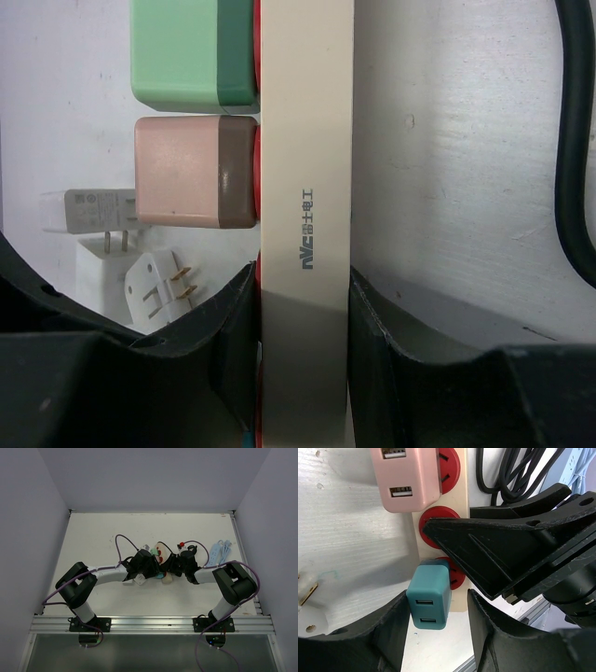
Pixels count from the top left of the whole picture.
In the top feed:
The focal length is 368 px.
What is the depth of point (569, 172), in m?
0.102
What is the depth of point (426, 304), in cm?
13.6
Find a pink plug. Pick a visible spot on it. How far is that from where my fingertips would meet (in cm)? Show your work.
Where the fingertips would meet: pixel (301, 274), depth ≈ 14.9 cm
Pink plug: pixel (181, 173), depth ≈ 12.4 cm
Forward = object depth − fingertip depth = 12.4 − 14.9 = -2.5 cm
Right of the fingertips ≈ -4.1 cm
Down from the fingertips ≈ -3.7 cm
Straight-line distance = √(forward² + right² + down²) = √((-2.5)² + (-4.1)² + (-3.7)²) = 6.1 cm
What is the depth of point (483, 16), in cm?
11.6
